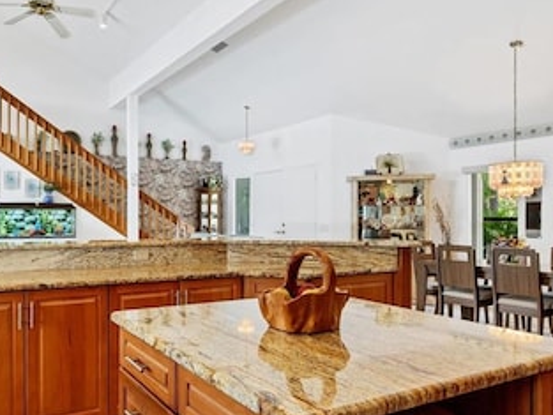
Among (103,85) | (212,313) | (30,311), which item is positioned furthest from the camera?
(103,85)

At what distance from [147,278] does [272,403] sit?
2.03m

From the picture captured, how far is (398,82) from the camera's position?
689cm

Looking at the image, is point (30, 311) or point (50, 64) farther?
point (50, 64)

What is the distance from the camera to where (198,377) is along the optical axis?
119 cm

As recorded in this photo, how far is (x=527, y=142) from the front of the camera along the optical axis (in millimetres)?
7280

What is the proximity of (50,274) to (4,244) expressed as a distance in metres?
0.37

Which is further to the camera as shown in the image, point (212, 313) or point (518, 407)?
point (212, 313)

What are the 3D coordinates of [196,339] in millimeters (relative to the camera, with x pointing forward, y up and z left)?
(1370, -373, 227)

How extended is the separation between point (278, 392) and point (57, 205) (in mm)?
7030

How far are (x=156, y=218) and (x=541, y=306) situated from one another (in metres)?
4.70

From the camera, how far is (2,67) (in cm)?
752

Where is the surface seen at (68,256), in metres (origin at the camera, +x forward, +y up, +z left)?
(3.12, -0.33, 1.38)

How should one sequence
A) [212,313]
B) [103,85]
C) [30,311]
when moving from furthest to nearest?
[103,85], [30,311], [212,313]

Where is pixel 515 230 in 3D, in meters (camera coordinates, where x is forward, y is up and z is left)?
(7.63, -0.34, -3.20)

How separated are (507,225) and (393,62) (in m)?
3.01

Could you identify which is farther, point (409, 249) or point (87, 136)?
point (87, 136)

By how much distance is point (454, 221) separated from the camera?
26.5 feet

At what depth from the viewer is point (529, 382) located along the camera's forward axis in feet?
4.47

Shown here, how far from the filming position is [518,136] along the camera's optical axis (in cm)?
731

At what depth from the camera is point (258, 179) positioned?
9419 millimetres

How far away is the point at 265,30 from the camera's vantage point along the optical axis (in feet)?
20.9

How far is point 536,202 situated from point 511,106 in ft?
4.30
